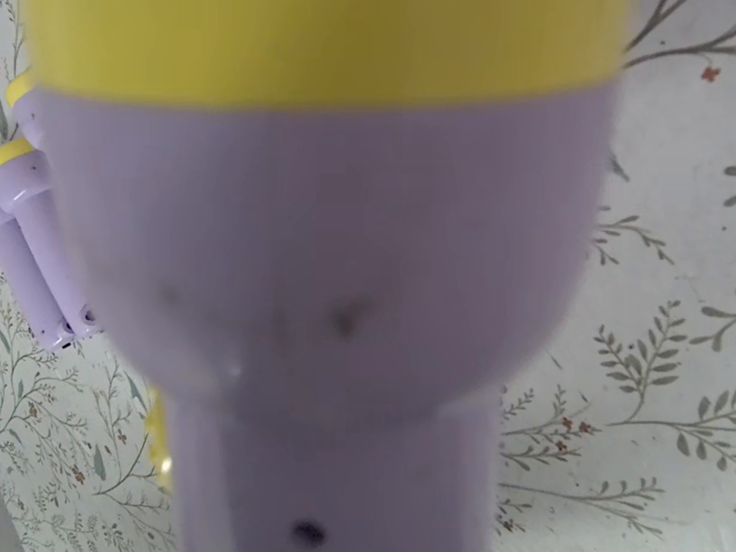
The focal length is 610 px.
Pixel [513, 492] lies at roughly 0.26 meters from the camera.
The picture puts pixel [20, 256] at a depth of 0.40 meters.
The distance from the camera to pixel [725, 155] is 0.18 meters.
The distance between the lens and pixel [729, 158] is 0.18 meters.
